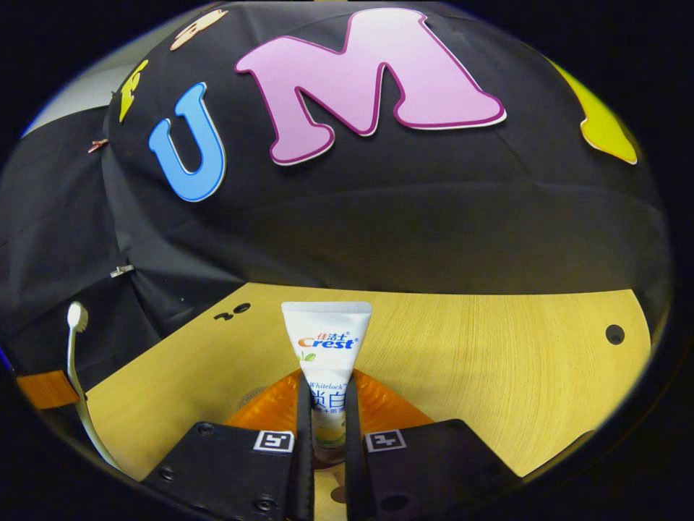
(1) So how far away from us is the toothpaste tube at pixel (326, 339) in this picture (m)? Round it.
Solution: 0.10 meters.
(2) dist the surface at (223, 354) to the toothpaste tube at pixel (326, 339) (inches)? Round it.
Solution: 16 inches.
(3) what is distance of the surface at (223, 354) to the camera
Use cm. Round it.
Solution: 39 centimeters.
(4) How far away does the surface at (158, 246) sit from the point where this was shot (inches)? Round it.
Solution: 27 inches.
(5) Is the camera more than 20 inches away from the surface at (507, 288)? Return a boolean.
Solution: False
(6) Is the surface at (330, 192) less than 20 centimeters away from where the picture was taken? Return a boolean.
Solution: False
